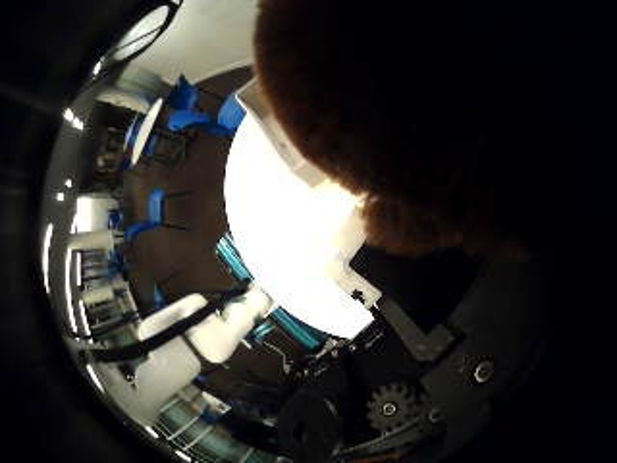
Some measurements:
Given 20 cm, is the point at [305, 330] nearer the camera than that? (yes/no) No.
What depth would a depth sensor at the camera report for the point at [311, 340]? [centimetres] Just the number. 49.8
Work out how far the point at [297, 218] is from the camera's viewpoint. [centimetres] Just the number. 42.5
